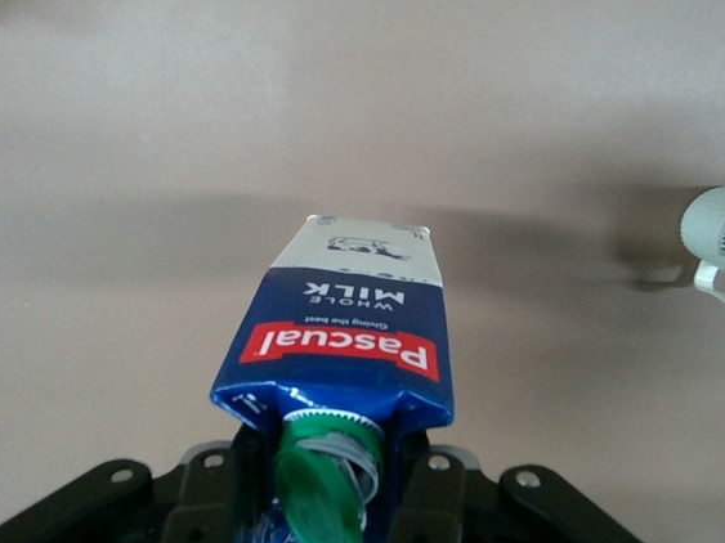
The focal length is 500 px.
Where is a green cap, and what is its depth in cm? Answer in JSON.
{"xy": [320, 499], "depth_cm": 12.1}
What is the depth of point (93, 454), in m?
0.608
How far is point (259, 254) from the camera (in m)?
0.526
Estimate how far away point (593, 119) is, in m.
0.477
